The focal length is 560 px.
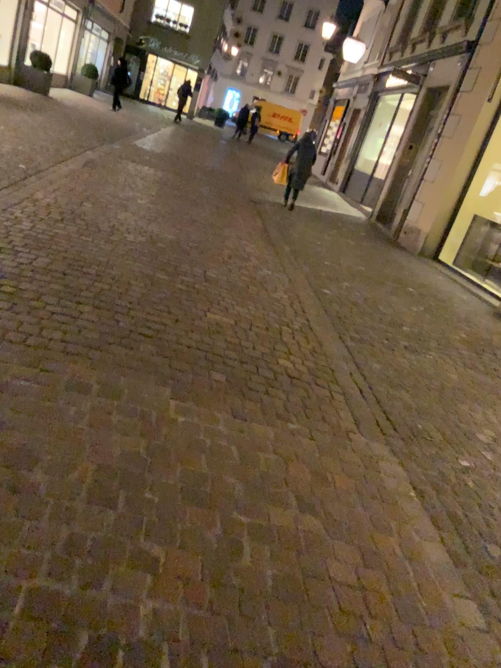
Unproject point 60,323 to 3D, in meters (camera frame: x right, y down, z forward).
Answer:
(-1.00, -0.02, 2.93)

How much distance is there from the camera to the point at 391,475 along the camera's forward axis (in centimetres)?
266

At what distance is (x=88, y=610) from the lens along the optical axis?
56.9 inches

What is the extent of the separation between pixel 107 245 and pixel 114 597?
3343mm

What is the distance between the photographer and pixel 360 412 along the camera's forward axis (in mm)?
3230

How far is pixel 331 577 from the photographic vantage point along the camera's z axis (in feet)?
6.15

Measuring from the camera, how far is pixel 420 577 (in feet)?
6.69

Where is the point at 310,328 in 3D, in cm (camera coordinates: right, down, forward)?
(47, 2, 433)

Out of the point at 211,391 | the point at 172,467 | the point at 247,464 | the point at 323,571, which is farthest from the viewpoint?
the point at 211,391

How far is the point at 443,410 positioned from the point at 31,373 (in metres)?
2.55

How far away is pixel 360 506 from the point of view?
233 centimetres

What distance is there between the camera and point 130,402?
8.00 feet

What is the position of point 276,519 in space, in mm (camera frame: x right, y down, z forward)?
(99, 709, 2053)

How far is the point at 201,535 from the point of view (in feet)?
6.06

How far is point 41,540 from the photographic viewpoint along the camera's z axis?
5.28ft

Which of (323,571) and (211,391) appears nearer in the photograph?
(323,571)

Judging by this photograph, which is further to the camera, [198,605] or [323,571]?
[323,571]

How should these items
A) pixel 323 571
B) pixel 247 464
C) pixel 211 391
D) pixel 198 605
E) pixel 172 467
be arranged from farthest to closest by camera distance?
pixel 211 391, pixel 247 464, pixel 172 467, pixel 323 571, pixel 198 605

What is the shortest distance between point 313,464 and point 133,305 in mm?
1608

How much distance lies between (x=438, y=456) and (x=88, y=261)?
8.69 ft

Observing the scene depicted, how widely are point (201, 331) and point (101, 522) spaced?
73.1 inches

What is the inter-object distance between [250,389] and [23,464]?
137 cm

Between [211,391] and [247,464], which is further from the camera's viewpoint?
[211,391]
